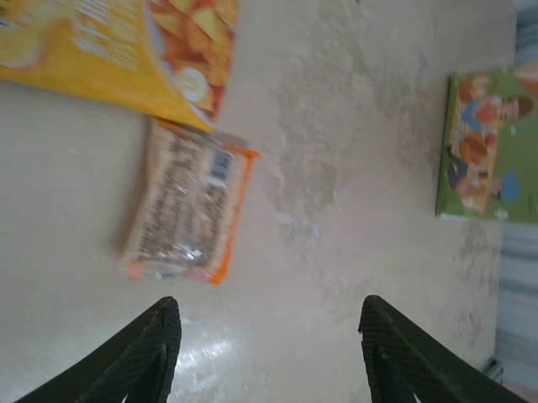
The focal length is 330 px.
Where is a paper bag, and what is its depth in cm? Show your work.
Position in the image: (483, 147)
Edges: (487, 70), (487, 217)
Apparent span = 217 - 70 = 147 px
Physical span ~ 19.0 cm
Depth = focal length * physical span / apparent span = 330 * 19.0 / 147 = 42.7 cm
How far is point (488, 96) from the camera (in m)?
0.411
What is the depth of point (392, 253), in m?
0.395
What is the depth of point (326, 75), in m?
0.302
